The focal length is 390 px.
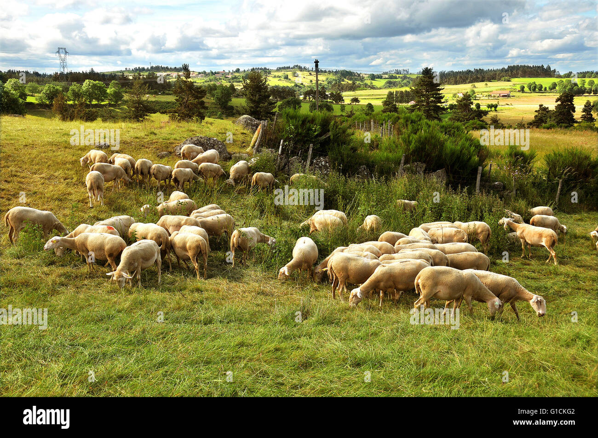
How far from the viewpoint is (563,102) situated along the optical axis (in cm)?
5050

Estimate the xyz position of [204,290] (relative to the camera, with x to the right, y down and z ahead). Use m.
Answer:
(-1.88, 1.42, 7.73)

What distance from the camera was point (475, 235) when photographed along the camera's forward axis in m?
11.0

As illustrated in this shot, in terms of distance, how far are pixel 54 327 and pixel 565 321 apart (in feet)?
26.8

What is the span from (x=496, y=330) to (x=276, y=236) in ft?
18.4

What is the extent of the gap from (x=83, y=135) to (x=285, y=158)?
9.91m

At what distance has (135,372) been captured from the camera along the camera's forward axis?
15.8 ft

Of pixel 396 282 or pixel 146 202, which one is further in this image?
pixel 146 202

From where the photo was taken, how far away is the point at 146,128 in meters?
21.1

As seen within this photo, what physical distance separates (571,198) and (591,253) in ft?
21.1

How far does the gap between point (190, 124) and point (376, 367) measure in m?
21.1

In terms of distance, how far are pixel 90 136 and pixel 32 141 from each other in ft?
7.53

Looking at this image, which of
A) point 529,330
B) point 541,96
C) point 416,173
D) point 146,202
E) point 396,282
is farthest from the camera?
point 541,96

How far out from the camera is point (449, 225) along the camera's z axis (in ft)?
35.2

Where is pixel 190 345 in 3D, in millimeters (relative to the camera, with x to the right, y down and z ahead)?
(-1518, 1772, 5484)

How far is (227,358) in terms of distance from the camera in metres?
5.17

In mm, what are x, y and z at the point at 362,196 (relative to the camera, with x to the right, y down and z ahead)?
(1983, -692, 12273)

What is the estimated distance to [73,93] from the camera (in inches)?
2331

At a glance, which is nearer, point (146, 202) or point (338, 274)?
point (338, 274)

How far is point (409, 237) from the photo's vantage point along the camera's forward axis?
9.47 m

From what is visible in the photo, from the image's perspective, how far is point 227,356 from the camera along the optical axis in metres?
5.21
